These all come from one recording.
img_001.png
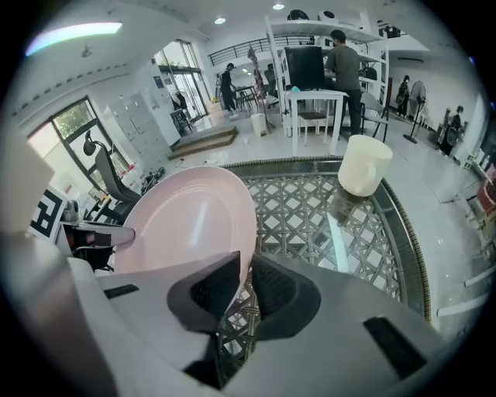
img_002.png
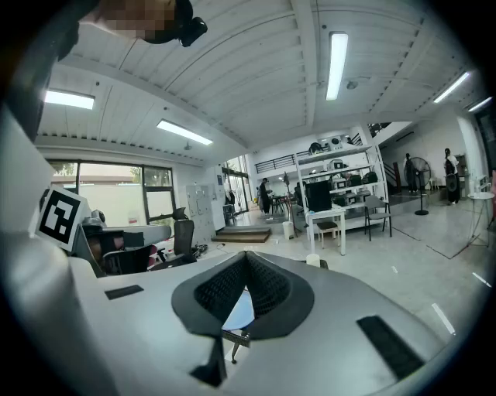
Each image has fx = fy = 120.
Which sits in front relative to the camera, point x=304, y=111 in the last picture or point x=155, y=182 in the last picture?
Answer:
Point x=304, y=111 in the last picture
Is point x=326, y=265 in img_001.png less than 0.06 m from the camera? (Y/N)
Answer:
N
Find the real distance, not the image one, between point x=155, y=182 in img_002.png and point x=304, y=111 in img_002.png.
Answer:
4.21 m
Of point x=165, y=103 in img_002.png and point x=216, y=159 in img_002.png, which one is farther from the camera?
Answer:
Point x=216, y=159 in img_002.png
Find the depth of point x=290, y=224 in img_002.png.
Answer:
2.66 m
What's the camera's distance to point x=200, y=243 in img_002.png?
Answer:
3.09 m
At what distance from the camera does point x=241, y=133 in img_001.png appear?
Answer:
2.45 m
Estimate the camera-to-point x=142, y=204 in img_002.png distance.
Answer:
2.38 m
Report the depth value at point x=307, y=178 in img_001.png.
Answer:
0.25 m
